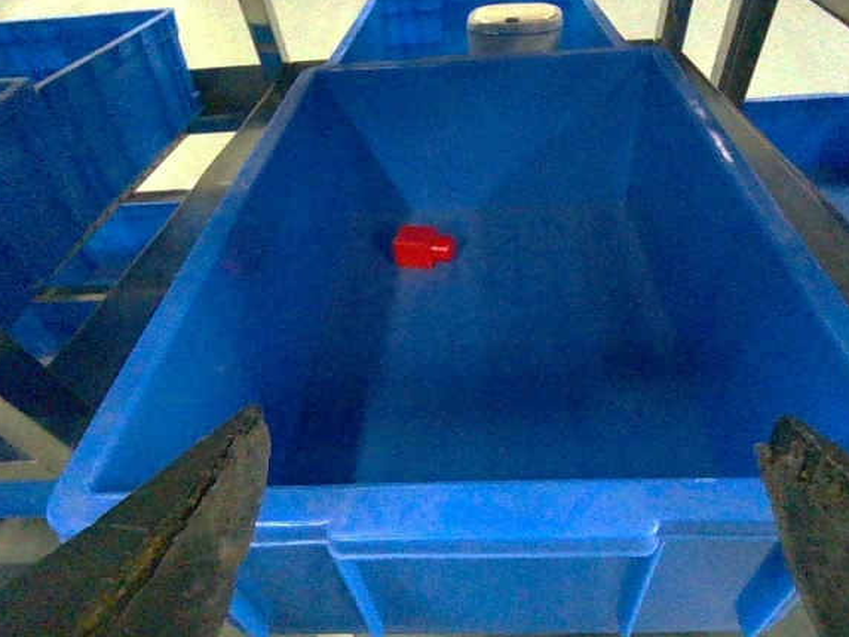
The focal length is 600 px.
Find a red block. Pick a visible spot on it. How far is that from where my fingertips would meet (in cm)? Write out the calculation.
Where the fingertips would meet: at (511, 428), depth ≈ 10.1 cm
Red block: at (420, 247), depth ≈ 59.6 cm
Ahead = object depth - fingertip depth = 59.6 - 10.1 = 49.5 cm
Right of the fingertips ≈ -4.6 cm
Down from the fingertips ≈ -6.9 cm
Distance = √(ahead² + right² + down²) = √(49.5² + (-4.6)² + (-6.9)²) = 50.2 cm
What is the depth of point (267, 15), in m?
0.895
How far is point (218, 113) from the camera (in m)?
1.019
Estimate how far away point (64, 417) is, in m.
0.444
